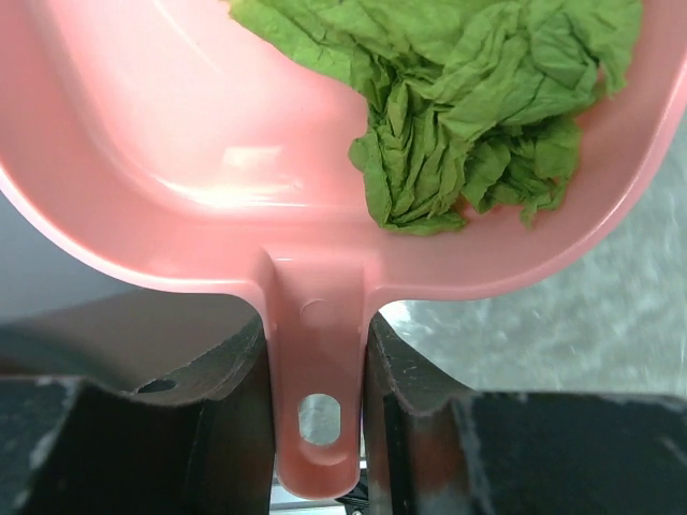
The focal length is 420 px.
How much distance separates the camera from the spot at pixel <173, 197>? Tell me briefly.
About 12.2 cm from the camera.

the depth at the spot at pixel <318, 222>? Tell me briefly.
Somewhere near 12.4 cm.

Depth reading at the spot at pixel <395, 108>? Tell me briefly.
Approximately 10.2 cm.

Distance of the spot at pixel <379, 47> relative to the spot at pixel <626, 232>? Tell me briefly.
About 33.6 cm.

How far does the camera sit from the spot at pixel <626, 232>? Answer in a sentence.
I'd estimate 34.5 cm.

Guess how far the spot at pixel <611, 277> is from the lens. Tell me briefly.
35.2 cm from the camera.

